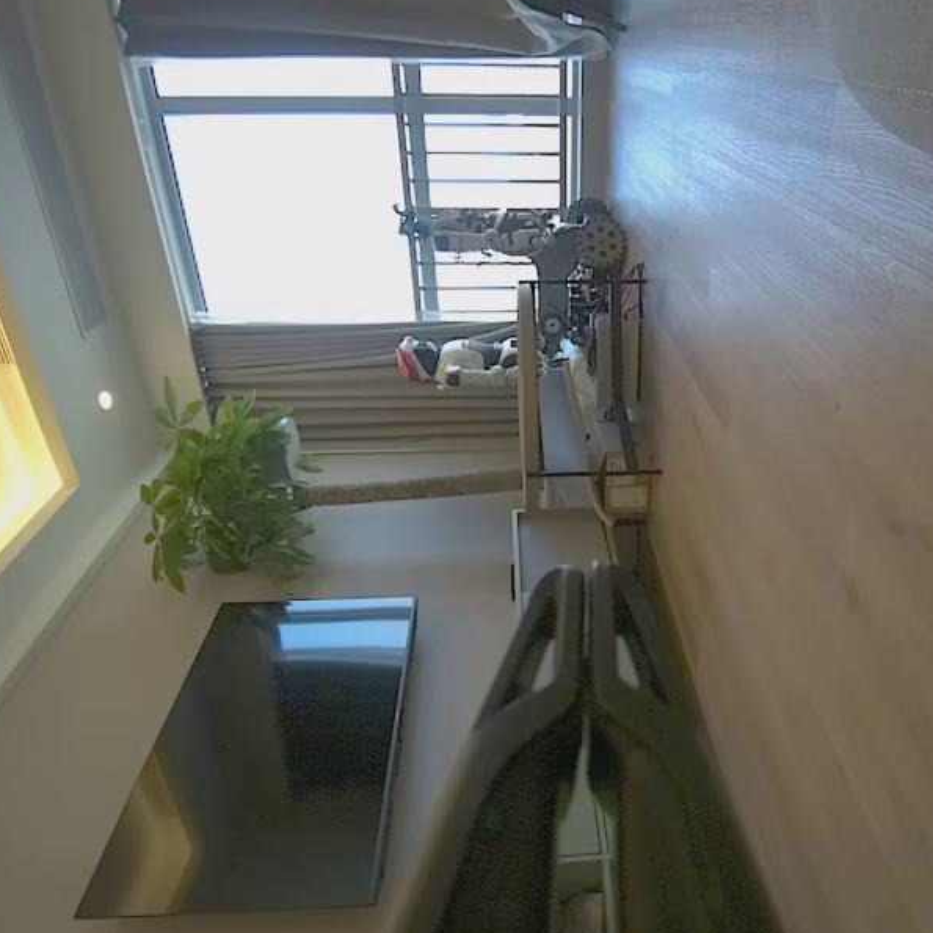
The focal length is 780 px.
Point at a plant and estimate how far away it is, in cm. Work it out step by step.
Pixel: (223, 500)
Opposite edges: (142, 489), (288, 472)
Size in pixels = √((288 − 142)² + (489 − 472)²) = 147 px
Physical size ≈ 67.1 cm
Depth = focal length × physical size / size in pixels = 780 × 67.1 / 147 = 356.0 cm
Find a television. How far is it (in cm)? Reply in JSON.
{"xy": [250, 830], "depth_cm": 218.3}
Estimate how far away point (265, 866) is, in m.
2.080
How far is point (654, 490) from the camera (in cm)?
274.5
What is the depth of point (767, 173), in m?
1.429
